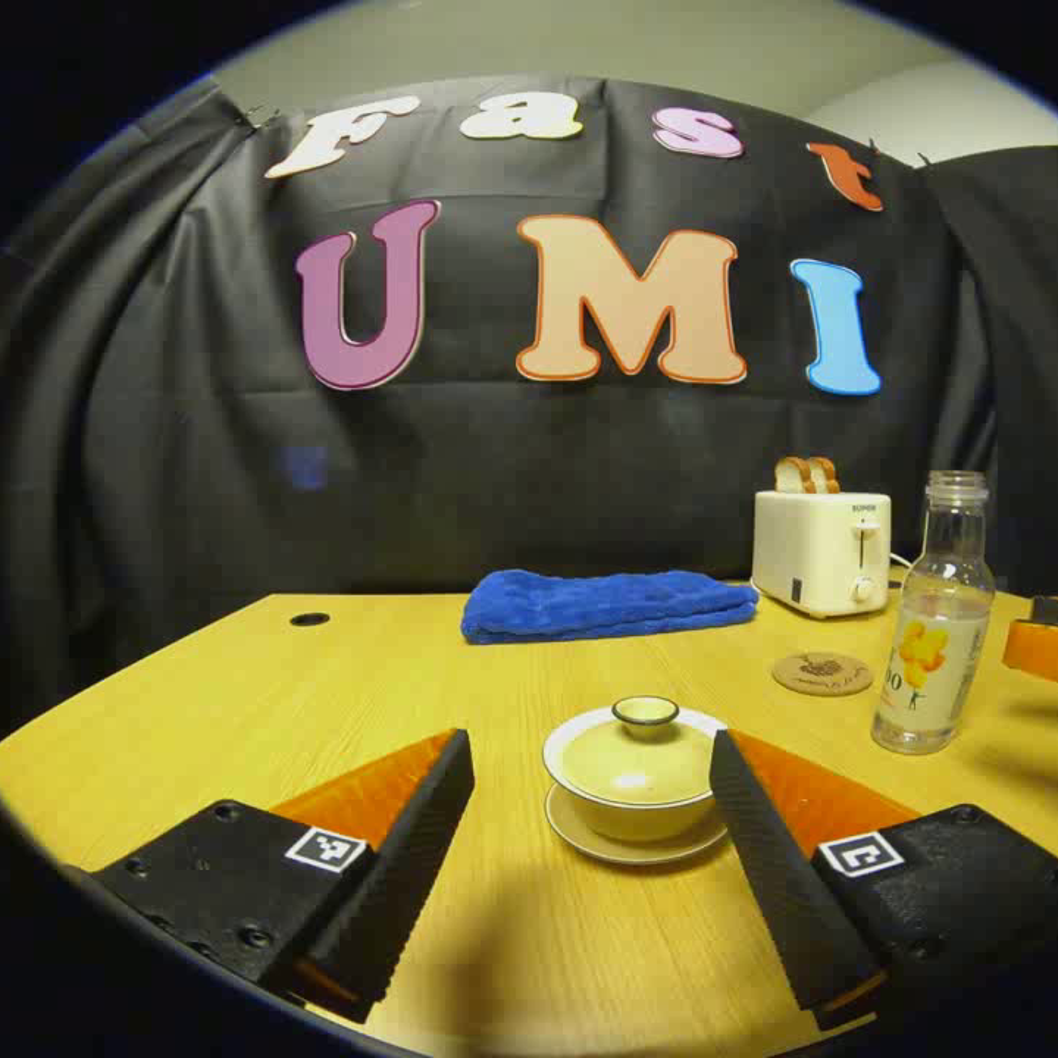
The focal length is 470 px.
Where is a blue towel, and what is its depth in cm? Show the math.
Position in the image: (606, 603)
Edge pixels: (465, 607), (756, 607)
Size in pixels = 756 − 465 = 291 px
Physical size ≈ 36.5 cm
Depth = focal length × physical size / size in pixels = 470 × 36.5 / 291 = 59.0 cm
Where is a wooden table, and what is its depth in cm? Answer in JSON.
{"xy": [275, 706], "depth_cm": 30.0}
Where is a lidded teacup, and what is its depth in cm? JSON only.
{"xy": [634, 772], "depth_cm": 16.5}
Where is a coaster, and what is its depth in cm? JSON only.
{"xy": [822, 673], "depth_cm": 36.3}
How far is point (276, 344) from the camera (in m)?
0.566
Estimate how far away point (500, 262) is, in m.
0.583
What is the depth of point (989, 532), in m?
0.600
